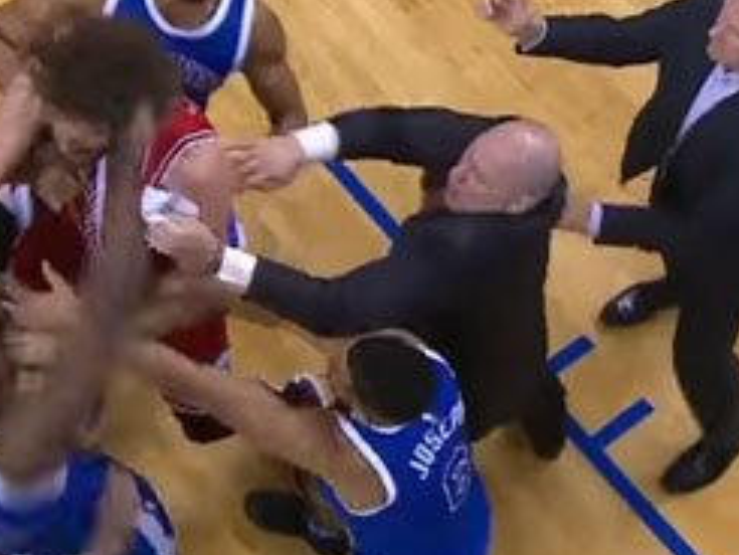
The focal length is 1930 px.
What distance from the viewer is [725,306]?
3678mm

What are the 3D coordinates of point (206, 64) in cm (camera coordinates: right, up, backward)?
(-30, 39, -354)

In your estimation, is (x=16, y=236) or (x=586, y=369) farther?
(x=586, y=369)

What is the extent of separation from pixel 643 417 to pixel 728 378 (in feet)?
1.03

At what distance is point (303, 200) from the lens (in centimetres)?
436

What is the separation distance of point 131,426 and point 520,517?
0.84 metres

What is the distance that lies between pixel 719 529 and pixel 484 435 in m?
0.65

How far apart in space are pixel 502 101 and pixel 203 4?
1247mm

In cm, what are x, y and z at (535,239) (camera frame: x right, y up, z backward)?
(27, 6, -326)

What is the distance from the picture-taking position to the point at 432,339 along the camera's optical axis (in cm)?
339

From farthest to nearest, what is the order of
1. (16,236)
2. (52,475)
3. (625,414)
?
(625,414) > (16,236) > (52,475)

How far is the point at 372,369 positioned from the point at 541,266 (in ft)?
1.80

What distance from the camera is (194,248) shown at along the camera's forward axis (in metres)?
3.23

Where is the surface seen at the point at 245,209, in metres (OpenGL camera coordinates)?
(-0.28, 0.15, -4.33)

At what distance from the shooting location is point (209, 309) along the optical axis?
3444mm

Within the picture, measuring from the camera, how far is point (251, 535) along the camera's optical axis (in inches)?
156

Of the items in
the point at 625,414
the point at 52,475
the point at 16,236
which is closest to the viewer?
the point at 52,475

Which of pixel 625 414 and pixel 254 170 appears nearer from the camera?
pixel 254 170

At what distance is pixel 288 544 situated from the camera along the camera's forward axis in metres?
3.95

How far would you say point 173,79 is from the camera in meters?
3.20

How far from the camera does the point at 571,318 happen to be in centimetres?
430

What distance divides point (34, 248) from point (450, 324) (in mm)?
768
